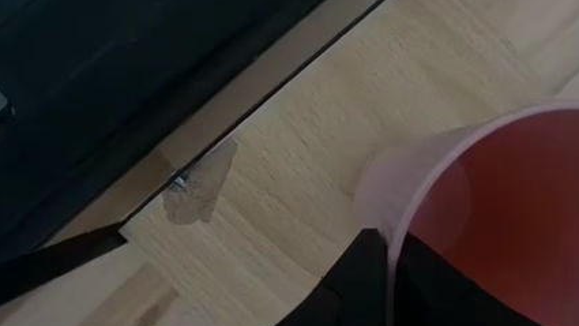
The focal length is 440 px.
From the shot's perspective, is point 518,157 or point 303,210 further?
point 303,210

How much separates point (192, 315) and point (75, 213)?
0.078 metres

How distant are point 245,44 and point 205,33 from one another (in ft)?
0.071

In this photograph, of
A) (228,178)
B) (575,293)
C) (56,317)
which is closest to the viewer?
(575,293)

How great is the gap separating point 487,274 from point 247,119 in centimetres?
12.0

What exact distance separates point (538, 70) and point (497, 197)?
0.405ft

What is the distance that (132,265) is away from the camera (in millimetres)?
240

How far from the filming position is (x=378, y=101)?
0.202 m

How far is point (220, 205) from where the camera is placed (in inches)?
7.87

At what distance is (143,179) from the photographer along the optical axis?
23.6 centimetres

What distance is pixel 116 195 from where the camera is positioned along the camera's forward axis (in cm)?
24.0

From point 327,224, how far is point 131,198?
0.106m

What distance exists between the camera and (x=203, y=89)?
218 millimetres

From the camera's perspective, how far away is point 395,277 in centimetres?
8.4

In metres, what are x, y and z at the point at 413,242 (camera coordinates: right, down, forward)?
(0.027, 0.017, 0.093)

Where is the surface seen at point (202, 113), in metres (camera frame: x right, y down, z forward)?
(-0.040, -0.023, 0.217)

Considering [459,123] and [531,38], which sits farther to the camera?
[531,38]

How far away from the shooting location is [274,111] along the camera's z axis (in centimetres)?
20.0

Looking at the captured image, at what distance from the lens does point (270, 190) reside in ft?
0.658

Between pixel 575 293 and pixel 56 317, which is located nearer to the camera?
pixel 575 293

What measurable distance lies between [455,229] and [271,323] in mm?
93

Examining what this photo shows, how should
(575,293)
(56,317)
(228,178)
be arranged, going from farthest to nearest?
1. (56,317)
2. (228,178)
3. (575,293)

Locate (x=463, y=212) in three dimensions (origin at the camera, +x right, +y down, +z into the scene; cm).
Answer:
(7.6, 2.1, 18.4)
